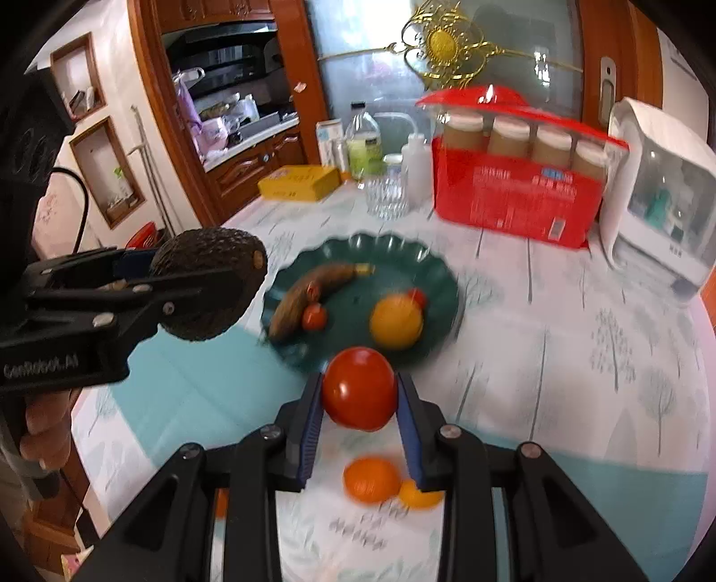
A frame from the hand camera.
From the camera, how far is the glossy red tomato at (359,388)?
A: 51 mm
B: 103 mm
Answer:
B
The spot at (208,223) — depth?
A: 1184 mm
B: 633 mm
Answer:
A
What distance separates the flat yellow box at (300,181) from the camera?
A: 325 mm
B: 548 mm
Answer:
B
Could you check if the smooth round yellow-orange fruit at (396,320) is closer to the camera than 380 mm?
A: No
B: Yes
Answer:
B
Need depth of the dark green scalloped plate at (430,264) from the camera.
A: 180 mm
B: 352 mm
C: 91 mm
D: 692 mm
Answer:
B
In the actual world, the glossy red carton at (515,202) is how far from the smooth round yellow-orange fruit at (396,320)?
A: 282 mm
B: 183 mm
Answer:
A
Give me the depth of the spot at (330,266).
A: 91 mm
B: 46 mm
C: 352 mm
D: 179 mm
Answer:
C
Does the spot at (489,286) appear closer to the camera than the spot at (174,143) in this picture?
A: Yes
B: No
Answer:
A
